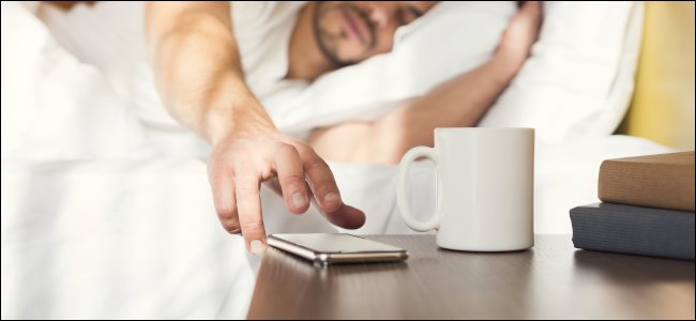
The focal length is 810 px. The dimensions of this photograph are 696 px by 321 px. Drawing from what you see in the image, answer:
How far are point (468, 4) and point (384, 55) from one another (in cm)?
21

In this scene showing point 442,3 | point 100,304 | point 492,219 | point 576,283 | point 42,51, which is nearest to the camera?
point 576,283

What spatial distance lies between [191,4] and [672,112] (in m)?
0.94

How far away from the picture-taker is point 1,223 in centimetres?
91

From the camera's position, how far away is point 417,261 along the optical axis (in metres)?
0.56

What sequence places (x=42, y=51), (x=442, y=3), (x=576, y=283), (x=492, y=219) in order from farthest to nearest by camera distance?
(x=442, y=3)
(x=42, y=51)
(x=492, y=219)
(x=576, y=283)

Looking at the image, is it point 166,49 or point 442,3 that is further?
point 442,3

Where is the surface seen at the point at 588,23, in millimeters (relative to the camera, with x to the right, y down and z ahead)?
(474, -271, 1598)

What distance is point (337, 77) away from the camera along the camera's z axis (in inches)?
66.4

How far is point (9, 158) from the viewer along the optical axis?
112cm

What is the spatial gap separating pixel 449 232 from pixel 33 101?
939mm

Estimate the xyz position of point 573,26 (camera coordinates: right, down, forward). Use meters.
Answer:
(0.45, -0.27, 1.61)

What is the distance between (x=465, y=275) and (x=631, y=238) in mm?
142

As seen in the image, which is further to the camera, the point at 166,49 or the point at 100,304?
the point at 166,49

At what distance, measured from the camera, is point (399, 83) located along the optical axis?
1.65 m

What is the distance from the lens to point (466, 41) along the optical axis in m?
1.69

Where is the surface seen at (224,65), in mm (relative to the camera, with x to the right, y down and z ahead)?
(-208, -160, 1366)

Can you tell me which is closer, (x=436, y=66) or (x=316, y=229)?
(x=316, y=229)

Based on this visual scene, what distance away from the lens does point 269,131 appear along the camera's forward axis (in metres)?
0.97

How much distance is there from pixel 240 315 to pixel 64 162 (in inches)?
12.4

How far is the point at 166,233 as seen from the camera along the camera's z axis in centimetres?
93

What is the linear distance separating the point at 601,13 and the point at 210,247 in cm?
102

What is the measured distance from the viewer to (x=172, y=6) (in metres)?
1.63
